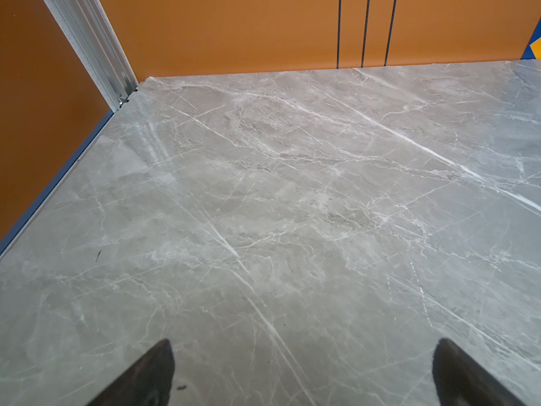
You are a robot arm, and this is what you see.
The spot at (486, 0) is six centimetres above the table.
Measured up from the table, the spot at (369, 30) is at three centimetres.
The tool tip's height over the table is seven centimetres.
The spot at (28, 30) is eight centimetres above the table.
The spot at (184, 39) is four centimetres above the table.
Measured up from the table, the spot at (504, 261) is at zero centimetres.
